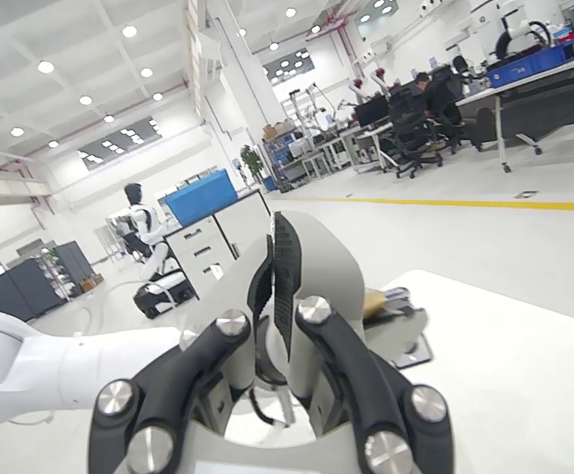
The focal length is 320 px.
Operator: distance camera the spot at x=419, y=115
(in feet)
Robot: 14.5
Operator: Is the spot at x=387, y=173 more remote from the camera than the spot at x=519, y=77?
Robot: Yes.
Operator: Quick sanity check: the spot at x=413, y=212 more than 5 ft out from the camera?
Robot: Yes.
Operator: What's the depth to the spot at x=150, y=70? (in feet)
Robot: 19.3
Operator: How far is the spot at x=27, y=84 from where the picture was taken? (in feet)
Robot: 14.4
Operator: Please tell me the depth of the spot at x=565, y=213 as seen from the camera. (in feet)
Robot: 6.5
